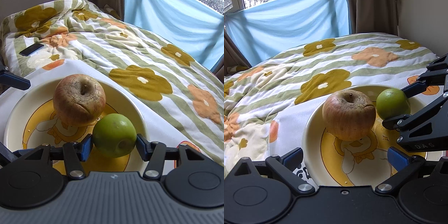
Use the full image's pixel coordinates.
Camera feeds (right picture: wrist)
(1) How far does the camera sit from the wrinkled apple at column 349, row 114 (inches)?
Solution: ~6 in
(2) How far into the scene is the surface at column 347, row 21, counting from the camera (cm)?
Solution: ~127 cm
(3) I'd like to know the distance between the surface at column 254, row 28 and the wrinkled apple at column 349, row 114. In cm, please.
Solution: ~151 cm
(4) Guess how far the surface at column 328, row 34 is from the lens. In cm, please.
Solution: ~132 cm
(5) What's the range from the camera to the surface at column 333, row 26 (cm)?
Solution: ~128 cm
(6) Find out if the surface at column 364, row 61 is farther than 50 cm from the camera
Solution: Yes
